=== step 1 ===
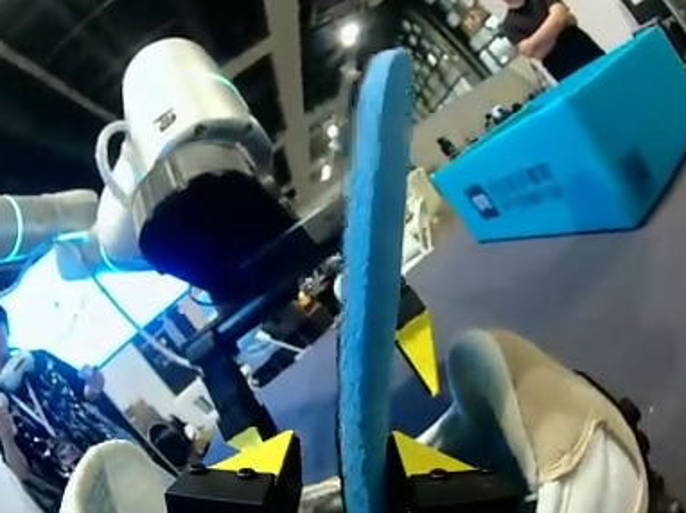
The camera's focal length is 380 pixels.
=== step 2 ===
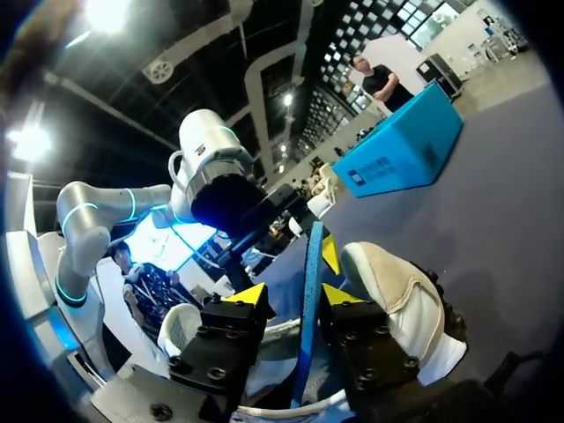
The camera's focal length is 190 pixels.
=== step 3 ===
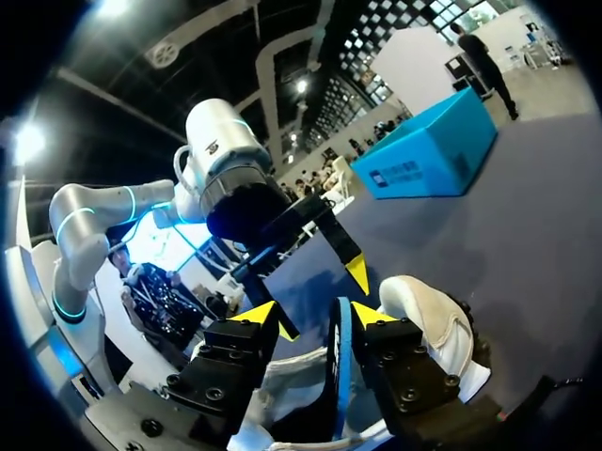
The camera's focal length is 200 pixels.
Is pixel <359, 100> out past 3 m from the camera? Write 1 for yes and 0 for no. 1
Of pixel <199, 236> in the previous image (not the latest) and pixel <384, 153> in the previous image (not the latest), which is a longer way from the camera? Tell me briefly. Pixel <199, 236> in the previous image (not the latest) is the more distant one.
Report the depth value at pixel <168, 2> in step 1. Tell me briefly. Maybe 3.96 m.
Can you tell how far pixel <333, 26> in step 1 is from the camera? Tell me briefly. That's 6.31 m.
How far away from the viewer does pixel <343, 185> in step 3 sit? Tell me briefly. The camera is 2.65 m from pixel <343, 185> in step 3.
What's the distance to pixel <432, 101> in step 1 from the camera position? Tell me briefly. Approximately 7.11 m.
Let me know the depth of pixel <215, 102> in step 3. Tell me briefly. About 0.25 m from the camera.
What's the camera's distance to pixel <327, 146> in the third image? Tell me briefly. Maybe 6.72 m.
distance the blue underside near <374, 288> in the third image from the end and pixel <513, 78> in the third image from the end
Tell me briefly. Around 7.40 m, point to point.
